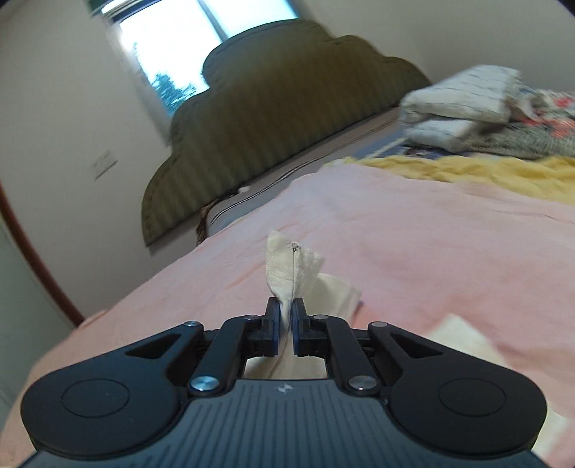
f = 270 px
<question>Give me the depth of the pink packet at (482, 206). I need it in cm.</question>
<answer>I don't see any pink packet in this image.</answer>
